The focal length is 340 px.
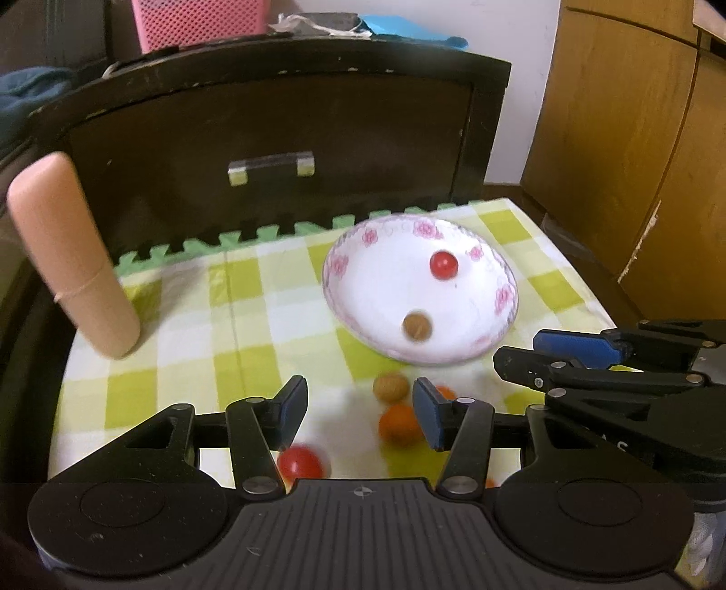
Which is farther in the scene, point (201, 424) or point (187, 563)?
point (201, 424)

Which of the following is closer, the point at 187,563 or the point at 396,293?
the point at 187,563

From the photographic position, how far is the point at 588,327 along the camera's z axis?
31.7 cm

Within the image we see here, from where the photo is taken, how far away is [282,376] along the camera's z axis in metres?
0.273

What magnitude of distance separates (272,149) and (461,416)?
12.88 inches

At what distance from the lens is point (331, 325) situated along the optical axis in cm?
31.0

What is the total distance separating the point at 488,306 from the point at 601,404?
230 mm

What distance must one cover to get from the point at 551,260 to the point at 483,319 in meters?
0.162

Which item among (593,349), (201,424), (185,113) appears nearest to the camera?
(201,424)

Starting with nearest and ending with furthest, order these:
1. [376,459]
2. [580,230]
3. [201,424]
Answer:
[201,424] → [376,459] → [580,230]

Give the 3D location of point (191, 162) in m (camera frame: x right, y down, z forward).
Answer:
(-0.182, -0.154, 0.306)

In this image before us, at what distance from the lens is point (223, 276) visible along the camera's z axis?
0.340 meters

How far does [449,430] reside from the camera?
0.340ft

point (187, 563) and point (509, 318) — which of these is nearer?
point (187, 563)

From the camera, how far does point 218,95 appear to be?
264 millimetres

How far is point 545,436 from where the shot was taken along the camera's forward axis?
0.075m

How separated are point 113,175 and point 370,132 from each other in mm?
295

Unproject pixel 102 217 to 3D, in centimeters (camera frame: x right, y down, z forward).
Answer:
(-31.0, -10.7, 30.8)

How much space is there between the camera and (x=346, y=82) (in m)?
0.290

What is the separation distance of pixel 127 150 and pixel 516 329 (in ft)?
1.466

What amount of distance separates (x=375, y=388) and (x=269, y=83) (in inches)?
11.79

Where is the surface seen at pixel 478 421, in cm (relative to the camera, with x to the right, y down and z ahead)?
(3.3, 3.3, 8.9)

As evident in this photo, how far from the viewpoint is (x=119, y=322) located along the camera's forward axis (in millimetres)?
245
